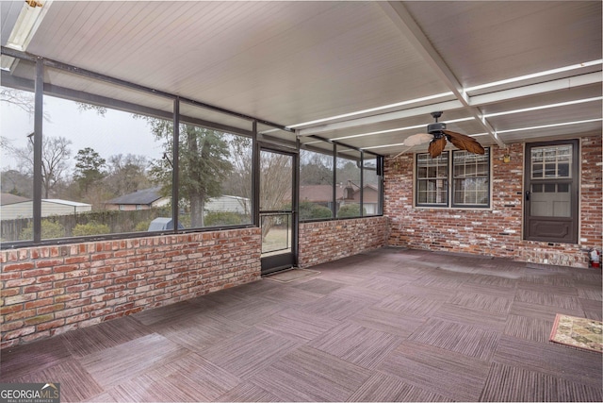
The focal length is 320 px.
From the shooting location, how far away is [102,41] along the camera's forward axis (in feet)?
8.59

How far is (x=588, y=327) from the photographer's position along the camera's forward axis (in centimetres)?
320

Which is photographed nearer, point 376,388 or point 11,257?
point 376,388

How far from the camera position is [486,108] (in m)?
4.31

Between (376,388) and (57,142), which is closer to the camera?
(376,388)

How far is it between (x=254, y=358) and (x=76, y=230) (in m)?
2.23

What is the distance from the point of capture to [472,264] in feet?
20.6

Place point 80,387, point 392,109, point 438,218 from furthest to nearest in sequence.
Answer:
point 438,218 > point 392,109 > point 80,387

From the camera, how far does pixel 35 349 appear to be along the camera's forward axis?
8.71 ft

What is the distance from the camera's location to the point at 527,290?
4523 mm

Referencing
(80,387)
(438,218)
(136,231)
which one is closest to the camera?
(80,387)

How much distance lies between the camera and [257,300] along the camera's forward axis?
157 inches

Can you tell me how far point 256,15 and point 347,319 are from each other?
2942 mm

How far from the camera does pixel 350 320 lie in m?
3.39

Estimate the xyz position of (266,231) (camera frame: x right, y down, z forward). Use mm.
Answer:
(-588, 501, 5273)

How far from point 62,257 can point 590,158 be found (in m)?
8.61

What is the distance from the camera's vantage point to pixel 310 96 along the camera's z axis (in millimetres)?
3988

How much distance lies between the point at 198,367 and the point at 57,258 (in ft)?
5.68

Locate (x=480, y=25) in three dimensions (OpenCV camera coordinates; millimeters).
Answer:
(1317, -1293, 2326)

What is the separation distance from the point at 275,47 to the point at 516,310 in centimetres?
391

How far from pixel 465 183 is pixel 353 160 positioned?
2.73m

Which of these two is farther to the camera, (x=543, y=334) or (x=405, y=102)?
(x=405, y=102)

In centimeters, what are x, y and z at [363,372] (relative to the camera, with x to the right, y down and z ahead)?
(47, 129, 239)
